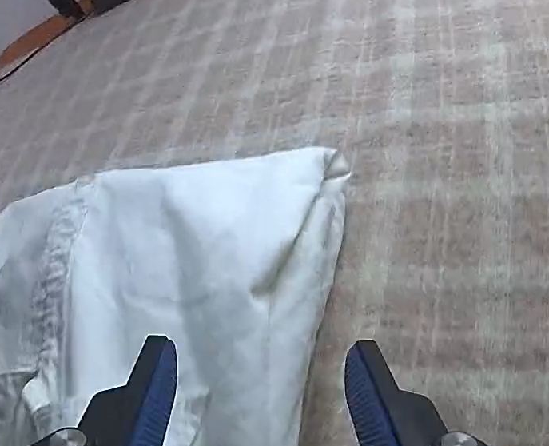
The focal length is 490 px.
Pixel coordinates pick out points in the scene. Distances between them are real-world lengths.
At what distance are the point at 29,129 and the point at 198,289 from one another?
325 millimetres

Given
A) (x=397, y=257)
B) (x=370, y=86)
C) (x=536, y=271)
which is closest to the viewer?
(x=536, y=271)

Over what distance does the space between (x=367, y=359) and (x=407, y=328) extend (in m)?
0.07

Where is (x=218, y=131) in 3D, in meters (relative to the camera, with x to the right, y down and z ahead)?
(-0.032, -0.053, 0.283)

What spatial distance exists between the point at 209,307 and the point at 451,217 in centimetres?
10.1

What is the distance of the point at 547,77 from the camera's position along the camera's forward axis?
190 millimetres

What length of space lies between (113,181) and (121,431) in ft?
0.56

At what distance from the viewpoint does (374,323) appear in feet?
0.60

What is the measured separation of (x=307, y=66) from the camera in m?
0.27

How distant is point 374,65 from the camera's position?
0.25 m

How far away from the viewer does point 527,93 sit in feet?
0.63

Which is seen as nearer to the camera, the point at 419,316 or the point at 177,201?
the point at 419,316

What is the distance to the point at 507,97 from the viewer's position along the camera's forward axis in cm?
19.8

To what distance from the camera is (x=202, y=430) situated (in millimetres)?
168

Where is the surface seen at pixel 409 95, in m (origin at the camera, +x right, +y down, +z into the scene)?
(0.065, -0.061, 0.227)

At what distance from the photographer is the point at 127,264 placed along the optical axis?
0.696ft

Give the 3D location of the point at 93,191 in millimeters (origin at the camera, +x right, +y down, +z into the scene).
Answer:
(-90, -16, 234)

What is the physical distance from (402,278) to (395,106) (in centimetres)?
8.9

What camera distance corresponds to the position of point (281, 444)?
16.0 cm

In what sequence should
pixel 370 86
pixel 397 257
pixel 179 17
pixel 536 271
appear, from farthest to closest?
pixel 179 17 → pixel 370 86 → pixel 397 257 → pixel 536 271

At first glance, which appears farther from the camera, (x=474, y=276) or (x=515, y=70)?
(x=515, y=70)

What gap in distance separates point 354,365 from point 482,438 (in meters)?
0.07

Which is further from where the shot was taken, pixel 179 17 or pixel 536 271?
pixel 179 17
